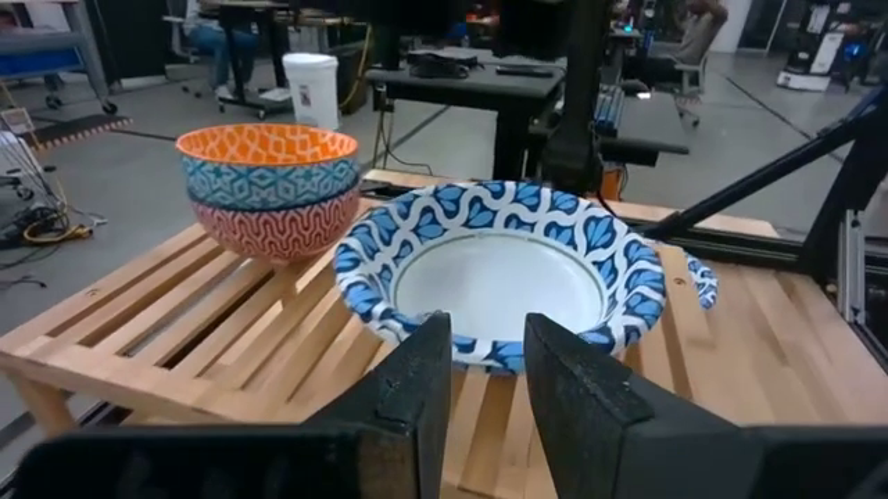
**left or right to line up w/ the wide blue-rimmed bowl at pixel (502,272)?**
right

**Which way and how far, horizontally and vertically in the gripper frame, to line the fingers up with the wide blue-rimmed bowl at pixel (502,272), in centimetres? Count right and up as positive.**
2.5, -5.6

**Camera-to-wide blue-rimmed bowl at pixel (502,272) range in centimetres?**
29.4

